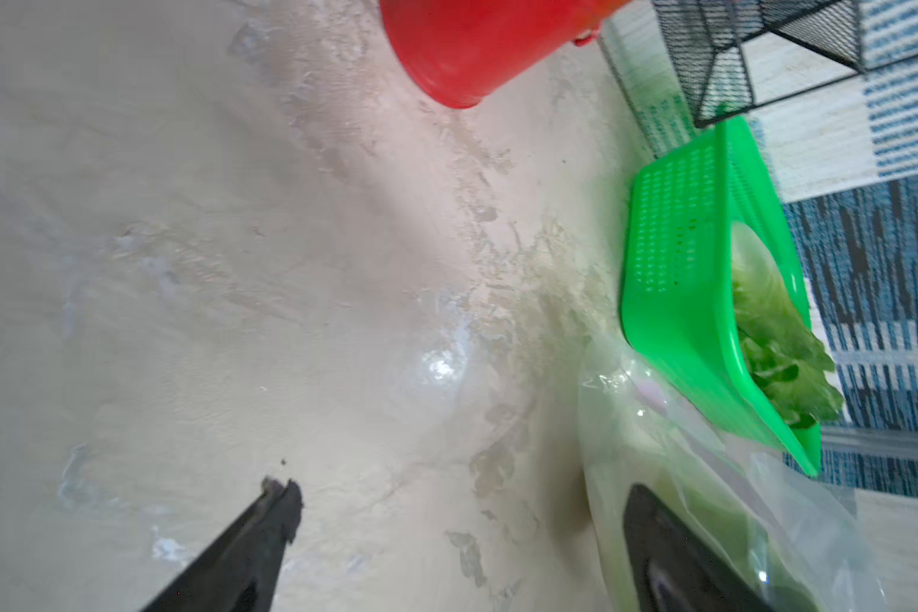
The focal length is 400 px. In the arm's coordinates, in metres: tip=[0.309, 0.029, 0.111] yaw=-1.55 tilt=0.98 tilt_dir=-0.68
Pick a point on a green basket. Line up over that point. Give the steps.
Green basket: pixel (705, 186)
Spot straight below the gripper: (299, 448)
Error right in the picture ≈ 0.292 m
Error up in the picture ≈ 0.168 m
Picture right, in the arm's axes = (cos(yaw), sin(yaw)) = (cos(-1.55), sin(-1.55)) = (0.021, -1.000)
Picture up, in the arm's axes = (-sin(yaw), cos(yaw)) = (1.000, 0.021)
Move = error right * picture right + error up * picture up = 0.292 * (0.021, -1.000) + 0.168 * (1.000, 0.021) = (0.174, -0.288) m
New position = tip + move = (0.309, 0.029) + (0.174, -0.288) = (0.483, -0.259) m
Length of the move = sqrt(0.174^2 + (-0.288)^2) = 0.336 m
Lined up to begin with (within 0.02 m)? 0.336 >= 0.02, so no
